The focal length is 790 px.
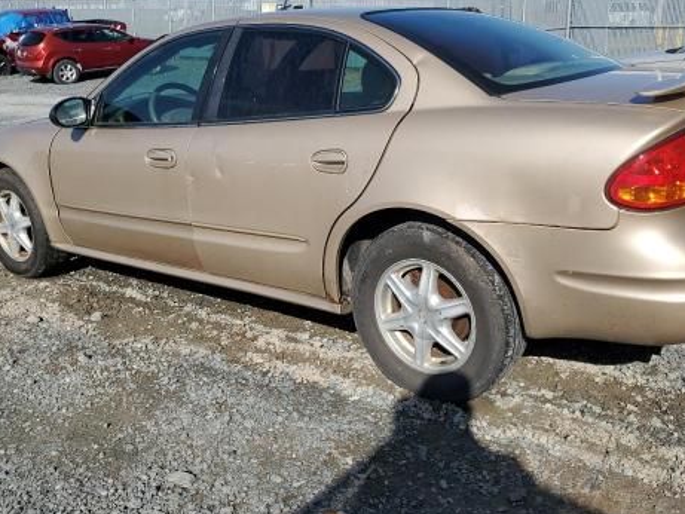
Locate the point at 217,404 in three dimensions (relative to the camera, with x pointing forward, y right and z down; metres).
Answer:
(3.40, -0.53, 0.63)

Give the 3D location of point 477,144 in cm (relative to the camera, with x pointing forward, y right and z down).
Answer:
(291, 51, -42)

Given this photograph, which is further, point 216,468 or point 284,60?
point 284,60

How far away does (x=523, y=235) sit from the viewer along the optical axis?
9.36 ft

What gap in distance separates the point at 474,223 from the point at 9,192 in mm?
3278

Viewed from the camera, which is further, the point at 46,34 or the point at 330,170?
the point at 46,34

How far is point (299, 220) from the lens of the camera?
3.48 meters

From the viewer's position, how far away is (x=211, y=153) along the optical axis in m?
3.74

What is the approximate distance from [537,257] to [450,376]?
0.68m

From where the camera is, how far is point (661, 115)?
2655 mm

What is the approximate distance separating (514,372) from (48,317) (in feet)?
8.52

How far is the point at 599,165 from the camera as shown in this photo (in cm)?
265

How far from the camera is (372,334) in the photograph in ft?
11.3

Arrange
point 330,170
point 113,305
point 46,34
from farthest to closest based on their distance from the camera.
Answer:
point 46,34 → point 113,305 → point 330,170

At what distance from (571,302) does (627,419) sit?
2.06 feet

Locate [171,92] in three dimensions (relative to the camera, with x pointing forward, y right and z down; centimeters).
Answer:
(416, -90, -87)

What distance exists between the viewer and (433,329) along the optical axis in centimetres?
326

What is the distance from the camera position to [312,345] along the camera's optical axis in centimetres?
394

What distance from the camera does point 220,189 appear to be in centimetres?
373

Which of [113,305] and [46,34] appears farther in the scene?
[46,34]

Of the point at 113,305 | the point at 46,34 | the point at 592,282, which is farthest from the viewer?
the point at 46,34

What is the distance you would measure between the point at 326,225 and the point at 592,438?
4.51 feet

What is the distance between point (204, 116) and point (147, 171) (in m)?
0.44
